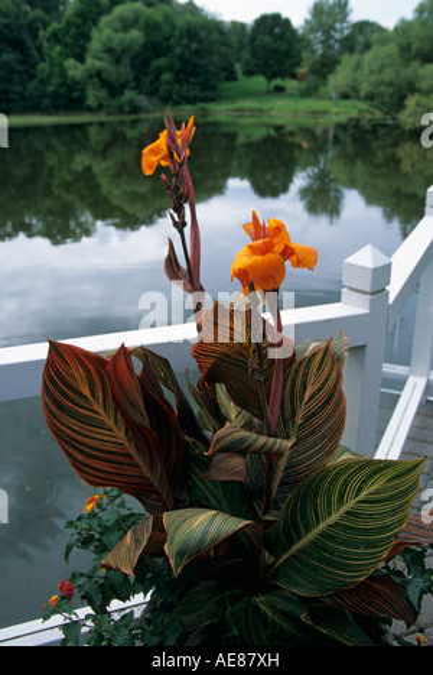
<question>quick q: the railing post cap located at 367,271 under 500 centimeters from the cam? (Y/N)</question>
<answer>Y</answer>
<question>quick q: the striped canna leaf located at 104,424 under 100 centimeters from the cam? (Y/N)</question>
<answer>N</answer>
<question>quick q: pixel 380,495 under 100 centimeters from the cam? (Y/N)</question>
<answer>N</answer>
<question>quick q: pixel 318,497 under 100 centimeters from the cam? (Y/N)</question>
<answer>N</answer>
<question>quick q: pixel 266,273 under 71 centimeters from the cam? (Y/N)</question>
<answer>N</answer>
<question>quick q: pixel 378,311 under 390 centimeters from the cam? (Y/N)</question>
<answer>Y</answer>
